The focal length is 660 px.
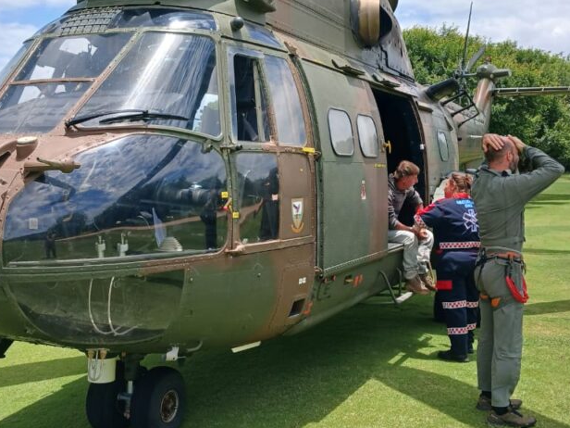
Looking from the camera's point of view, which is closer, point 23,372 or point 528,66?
point 23,372

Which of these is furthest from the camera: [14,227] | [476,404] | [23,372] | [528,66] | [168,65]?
[528,66]

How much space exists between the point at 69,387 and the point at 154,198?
9.45 ft

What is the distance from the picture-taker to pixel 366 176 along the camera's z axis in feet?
19.8

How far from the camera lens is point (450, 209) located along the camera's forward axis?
6463mm

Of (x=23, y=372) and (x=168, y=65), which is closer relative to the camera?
(x=168, y=65)

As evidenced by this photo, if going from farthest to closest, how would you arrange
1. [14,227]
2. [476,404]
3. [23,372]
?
[23,372] → [476,404] → [14,227]

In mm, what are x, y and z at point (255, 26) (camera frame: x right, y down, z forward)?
(-232, -1488, 5194)

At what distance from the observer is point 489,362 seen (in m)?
4.99

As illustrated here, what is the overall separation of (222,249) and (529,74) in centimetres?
3430

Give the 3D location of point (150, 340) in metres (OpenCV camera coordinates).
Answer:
(-0.80, 0.75, 4.01)

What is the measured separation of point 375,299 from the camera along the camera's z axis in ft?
23.5

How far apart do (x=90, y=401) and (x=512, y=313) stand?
303 cm

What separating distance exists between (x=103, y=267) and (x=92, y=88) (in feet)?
4.14

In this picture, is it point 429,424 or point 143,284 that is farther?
point 429,424

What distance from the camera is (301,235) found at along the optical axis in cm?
488

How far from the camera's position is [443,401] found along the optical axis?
5316 millimetres

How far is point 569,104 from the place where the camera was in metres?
52.3

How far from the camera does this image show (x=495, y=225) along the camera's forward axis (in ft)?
15.7

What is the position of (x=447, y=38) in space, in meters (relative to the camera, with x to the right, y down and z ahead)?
(8.47, -9.15, 34.18)

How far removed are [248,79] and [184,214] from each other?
1.30 m

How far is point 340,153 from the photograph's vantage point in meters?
5.56

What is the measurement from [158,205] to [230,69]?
1272 mm
